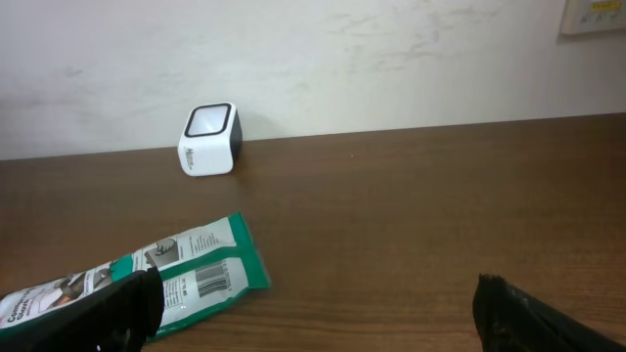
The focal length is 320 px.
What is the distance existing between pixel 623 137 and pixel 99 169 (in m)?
0.901

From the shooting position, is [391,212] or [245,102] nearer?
[391,212]

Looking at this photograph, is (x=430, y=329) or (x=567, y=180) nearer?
(x=430, y=329)

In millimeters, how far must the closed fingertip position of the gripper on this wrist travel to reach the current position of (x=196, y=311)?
230

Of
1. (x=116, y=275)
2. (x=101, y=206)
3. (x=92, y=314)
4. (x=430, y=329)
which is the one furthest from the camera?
(x=101, y=206)

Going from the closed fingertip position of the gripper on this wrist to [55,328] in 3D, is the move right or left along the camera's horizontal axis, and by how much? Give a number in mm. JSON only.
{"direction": "left", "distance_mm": 50}

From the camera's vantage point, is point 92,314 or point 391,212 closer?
point 92,314

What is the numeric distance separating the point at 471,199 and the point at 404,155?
0.143m

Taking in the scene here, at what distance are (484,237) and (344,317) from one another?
0.175 metres

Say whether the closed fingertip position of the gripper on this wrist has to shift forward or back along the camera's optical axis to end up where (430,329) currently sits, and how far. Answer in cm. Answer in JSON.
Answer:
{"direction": "forward", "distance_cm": 16.0}

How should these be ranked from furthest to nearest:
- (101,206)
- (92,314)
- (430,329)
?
(101,206) → (430,329) → (92,314)

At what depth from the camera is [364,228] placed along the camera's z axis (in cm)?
37.1

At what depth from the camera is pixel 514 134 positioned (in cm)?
52.5

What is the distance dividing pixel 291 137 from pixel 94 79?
0.407 metres

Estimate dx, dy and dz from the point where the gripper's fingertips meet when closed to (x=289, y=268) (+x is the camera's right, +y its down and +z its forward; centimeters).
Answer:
(-2.2, 6.3, 23.7)

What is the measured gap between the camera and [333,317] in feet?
0.905

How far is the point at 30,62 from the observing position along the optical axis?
0.617 meters

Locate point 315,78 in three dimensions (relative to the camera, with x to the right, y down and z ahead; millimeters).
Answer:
(10, -174, 575)

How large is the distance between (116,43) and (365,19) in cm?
45.2

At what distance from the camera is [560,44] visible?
1.645 ft

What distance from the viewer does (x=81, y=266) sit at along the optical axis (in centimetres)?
37.7

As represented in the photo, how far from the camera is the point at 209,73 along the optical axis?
1.940 feet

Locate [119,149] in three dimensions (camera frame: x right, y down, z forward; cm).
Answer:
(-42.2, -5.7, 69.9)

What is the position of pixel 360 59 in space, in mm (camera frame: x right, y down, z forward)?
(87, -200, 548)

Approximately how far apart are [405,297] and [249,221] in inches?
8.39

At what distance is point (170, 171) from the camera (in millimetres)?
571

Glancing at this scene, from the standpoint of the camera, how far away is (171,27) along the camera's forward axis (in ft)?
1.828
